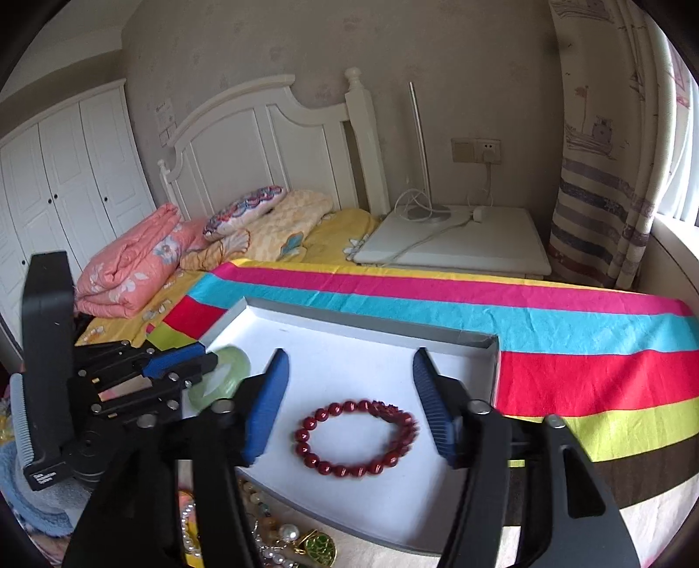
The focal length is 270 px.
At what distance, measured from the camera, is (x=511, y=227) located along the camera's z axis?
68.9 centimetres

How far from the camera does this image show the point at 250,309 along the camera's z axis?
1.069 feet

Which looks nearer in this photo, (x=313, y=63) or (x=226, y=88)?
(x=313, y=63)

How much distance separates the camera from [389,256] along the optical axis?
0.690 metres

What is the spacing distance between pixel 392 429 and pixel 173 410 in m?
0.151

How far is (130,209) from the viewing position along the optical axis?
155.5 centimetres

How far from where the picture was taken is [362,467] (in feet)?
0.511

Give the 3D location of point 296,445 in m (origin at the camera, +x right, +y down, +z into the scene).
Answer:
(-0.043, 0.120, 0.180)

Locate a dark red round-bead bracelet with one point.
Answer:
(356, 439)

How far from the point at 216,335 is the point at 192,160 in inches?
58.09

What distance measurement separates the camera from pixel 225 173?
1.210 m

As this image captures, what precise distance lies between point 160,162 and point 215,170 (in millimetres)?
671

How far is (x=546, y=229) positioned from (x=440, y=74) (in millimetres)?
665

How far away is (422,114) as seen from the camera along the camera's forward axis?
762 mm

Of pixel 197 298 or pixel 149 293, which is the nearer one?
pixel 197 298

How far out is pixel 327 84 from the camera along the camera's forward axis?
807mm

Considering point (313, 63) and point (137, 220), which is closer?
point (313, 63)

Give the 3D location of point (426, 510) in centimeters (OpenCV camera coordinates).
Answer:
(4.7, 14.1, 12.3)
